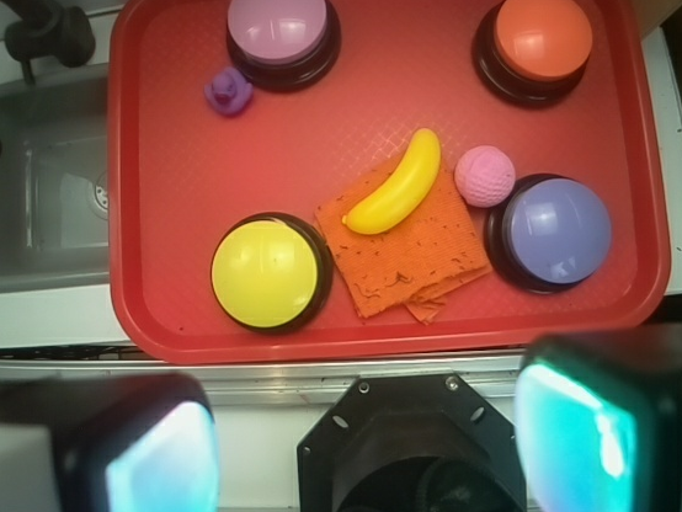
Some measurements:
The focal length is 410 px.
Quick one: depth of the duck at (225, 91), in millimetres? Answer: 289 millimetres.
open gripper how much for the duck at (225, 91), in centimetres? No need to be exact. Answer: 3 centimetres.
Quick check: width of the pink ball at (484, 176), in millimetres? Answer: 41 millimetres.
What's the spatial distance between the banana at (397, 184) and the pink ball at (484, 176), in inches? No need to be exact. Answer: 2 inches.
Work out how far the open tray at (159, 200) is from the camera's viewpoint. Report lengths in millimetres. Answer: 299 millimetres.
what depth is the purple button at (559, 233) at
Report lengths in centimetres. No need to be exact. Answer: 27 centimetres.
